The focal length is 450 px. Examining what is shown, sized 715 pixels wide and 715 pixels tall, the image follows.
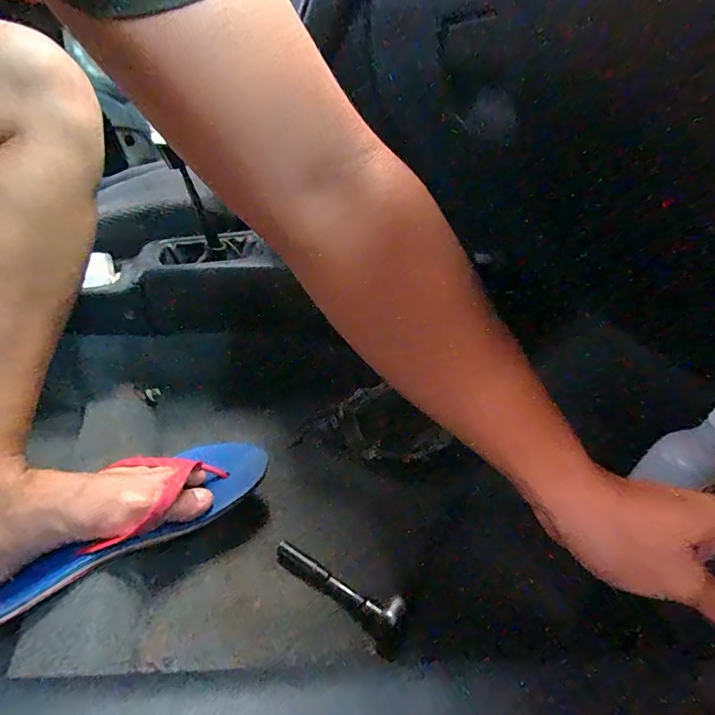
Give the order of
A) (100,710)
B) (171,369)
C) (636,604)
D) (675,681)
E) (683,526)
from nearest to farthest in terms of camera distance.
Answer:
(100,710) < (683,526) < (675,681) < (636,604) < (171,369)

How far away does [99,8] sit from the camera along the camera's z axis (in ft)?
0.687

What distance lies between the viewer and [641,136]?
36.3 centimetres

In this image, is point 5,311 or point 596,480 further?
point 5,311

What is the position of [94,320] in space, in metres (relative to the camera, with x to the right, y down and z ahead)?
(-0.377, -0.053, 0.645)

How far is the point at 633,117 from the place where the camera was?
358 millimetres

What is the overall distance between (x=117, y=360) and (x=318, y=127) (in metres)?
0.538

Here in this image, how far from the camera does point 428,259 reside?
0.262m

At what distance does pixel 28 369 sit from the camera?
1.321 feet

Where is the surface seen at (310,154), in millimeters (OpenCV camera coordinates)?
(-26, -113, 249)

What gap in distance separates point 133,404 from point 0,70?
40.9cm

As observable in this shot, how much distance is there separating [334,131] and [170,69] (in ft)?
0.285

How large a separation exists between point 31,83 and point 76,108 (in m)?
0.036

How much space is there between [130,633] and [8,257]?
13.51 inches

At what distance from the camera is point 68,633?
36.9 cm

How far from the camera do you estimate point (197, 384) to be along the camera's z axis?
2.215 feet

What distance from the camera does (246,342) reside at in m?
0.685

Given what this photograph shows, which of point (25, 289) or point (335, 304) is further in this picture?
point (25, 289)

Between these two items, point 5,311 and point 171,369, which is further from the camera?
point 171,369

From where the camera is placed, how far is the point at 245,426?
0.667 metres

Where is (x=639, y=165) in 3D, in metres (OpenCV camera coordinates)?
(0.237, -0.161, 0.378)

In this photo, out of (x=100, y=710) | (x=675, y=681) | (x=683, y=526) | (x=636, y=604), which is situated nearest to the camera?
(x=100, y=710)

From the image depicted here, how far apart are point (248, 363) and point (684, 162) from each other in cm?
56.0
